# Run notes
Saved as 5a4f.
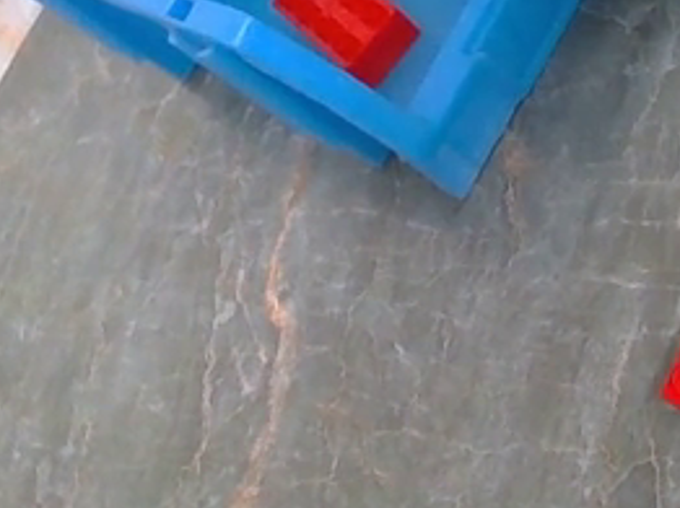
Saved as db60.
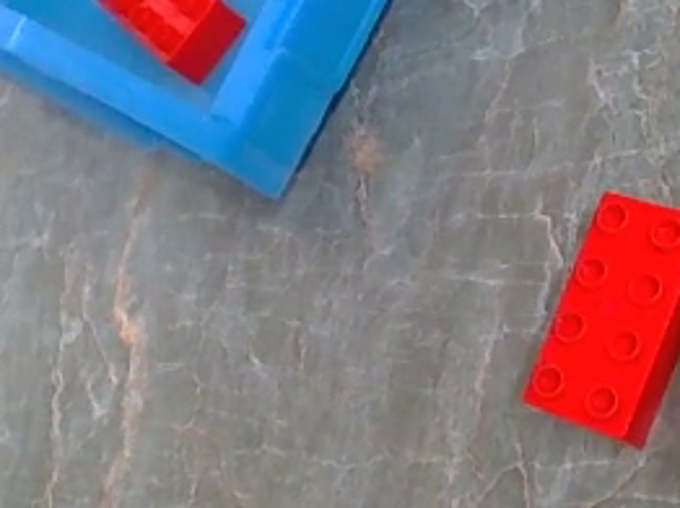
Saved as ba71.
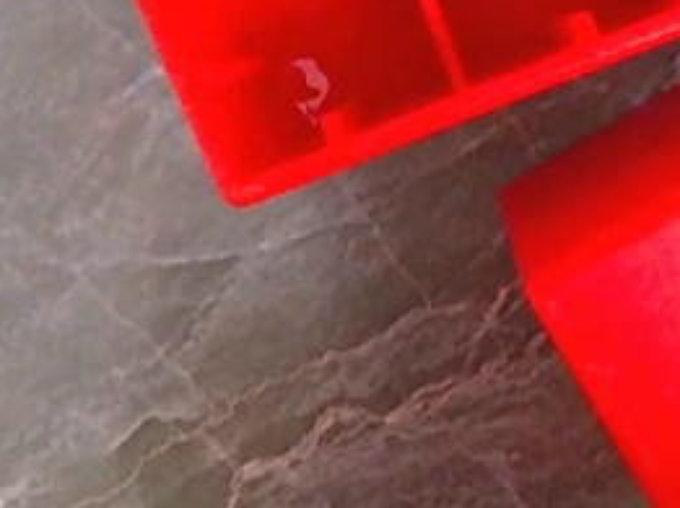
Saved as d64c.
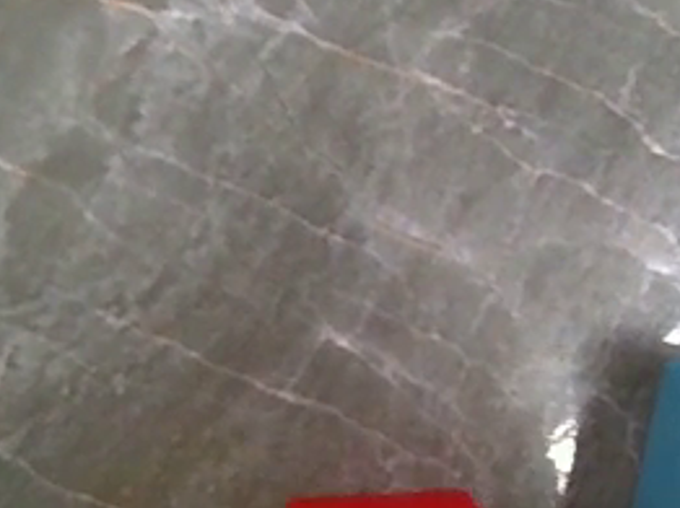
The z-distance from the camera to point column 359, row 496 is 10.6 cm.
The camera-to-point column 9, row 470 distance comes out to 10.3 cm.
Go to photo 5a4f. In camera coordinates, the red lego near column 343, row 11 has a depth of 41.9 cm.
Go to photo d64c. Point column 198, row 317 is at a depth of 10.3 cm.
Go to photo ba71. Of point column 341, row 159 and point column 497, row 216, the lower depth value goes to point column 341, row 159.
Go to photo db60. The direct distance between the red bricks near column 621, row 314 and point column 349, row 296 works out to 10.3 cm.
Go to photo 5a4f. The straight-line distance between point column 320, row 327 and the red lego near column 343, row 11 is 12.9 cm.
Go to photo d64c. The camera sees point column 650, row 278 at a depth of 10.8 cm.
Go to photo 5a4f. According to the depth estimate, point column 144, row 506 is 41.8 cm from the camera.
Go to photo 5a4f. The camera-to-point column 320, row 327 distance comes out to 39.6 cm.
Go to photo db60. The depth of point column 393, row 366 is 32.4 cm.
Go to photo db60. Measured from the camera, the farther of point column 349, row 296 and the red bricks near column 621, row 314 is point column 349, row 296.
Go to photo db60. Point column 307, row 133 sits 33.9 cm from the camera.
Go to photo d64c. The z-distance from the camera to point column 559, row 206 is 10.7 cm.
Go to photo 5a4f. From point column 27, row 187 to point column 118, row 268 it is 9.8 cm.
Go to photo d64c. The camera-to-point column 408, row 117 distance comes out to 10.5 cm.
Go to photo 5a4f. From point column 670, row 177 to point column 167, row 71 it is 26.9 cm.
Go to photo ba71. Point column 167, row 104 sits 8.6 cm from the camera.
